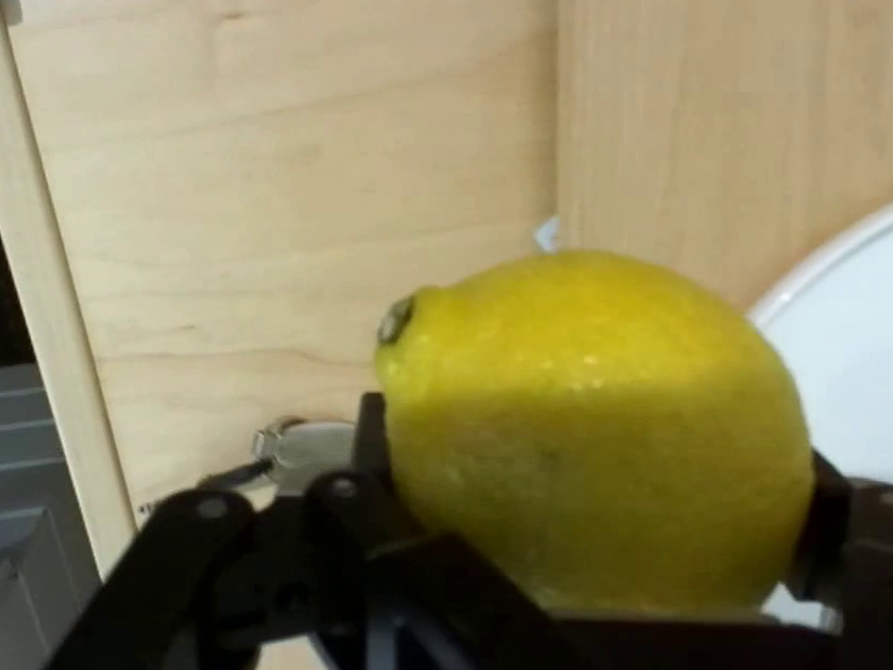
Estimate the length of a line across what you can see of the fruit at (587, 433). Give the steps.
Actual span ≈ 7.0 cm
Edges: (385, 428), (809, 440)
Apparent span = √((809 - 385)² + (440 - 428)²) = 424 px
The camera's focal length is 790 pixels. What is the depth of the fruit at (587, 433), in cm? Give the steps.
Depth = focal length × actual span / apparent span = 790 × 7.0 / 424 = 13.0 cm
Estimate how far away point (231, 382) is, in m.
0.32
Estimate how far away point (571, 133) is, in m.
0.27
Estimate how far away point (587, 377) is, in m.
0.12
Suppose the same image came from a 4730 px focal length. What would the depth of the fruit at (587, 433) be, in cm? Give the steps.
Depth = focal length × actual span / apparent span = 4730 × 7.0 / 424 = 78.1 cm
